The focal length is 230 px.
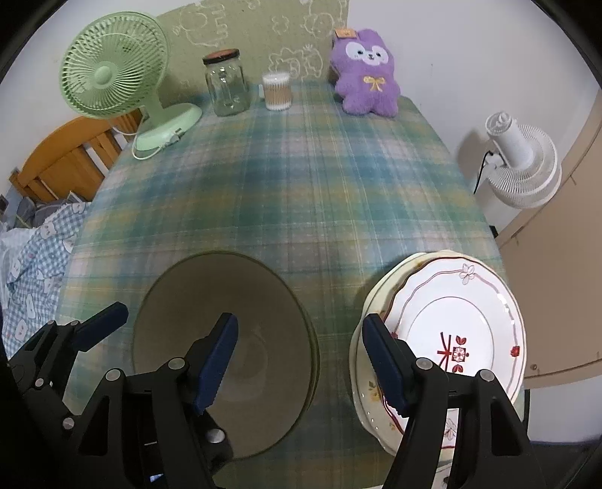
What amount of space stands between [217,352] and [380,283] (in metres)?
0.155

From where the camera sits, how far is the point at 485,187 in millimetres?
748

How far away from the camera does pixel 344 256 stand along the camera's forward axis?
9.88 inches

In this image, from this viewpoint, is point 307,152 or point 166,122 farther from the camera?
point 166,122

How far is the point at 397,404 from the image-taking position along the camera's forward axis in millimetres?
65

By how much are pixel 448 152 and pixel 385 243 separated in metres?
0.276

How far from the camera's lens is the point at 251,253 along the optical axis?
256 millimetres

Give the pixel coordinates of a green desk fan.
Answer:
(112,75)

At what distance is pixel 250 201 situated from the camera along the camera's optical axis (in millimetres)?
289

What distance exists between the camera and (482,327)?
17.8cm

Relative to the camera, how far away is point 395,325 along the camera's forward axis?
16.6 centimetres

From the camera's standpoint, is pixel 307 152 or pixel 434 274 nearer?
pixel 434 274

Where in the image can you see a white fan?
(523, 165)

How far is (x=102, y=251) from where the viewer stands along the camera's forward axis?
0.865 ft

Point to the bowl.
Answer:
(260, 301)

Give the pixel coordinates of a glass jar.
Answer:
(225, 87)

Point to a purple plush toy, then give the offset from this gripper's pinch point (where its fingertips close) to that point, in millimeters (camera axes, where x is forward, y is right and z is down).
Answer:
(367, 75), offset (197, 127, -382)

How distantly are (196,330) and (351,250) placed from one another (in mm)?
181

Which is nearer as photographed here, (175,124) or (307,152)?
(307,152)

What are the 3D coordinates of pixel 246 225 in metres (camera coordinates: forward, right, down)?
(0.273, -0.064, -0.038)

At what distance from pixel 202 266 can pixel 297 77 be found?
0.534 metres

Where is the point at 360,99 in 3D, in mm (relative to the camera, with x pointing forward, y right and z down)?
(356, 115, -300)
